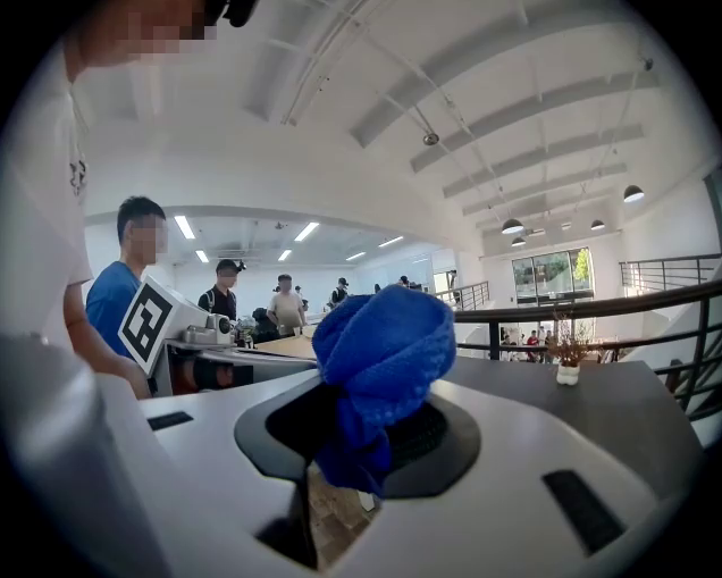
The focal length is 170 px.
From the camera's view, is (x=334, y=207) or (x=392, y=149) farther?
(x=392, y=149)

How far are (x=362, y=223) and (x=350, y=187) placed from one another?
53.9cm

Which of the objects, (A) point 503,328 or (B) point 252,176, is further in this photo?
(A) point 503,328

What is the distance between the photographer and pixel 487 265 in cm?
565.7

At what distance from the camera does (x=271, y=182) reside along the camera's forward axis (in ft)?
5.114

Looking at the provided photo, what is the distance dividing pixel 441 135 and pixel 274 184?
292.9cm

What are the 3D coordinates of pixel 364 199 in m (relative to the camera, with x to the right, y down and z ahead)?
(0.057, -1.319, 2.349)

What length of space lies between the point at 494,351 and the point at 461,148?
3.649 m

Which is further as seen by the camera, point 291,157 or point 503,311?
point 291,157

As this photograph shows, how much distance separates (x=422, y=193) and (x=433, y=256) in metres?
2.537

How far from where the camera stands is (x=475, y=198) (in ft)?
13.029

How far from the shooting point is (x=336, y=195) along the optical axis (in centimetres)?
205.7

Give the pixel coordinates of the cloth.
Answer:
(379, 363)

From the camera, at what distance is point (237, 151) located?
4.284 ft

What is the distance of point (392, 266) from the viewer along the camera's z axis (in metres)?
6.216

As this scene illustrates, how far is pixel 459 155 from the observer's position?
2.634 m

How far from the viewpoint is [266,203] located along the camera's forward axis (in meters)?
1.524

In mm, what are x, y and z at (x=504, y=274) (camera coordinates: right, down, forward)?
(5297, -536, 5232)
